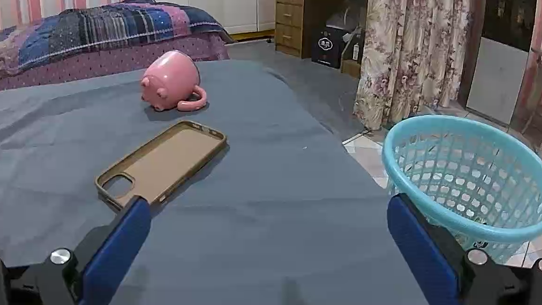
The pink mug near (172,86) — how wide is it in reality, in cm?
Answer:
9.3 cm
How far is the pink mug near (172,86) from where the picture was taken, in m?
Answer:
0.392 m
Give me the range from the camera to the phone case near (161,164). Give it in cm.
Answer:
28.9 cm
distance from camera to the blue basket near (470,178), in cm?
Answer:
37.5 cm
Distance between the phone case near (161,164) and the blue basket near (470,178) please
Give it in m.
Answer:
0.452 m
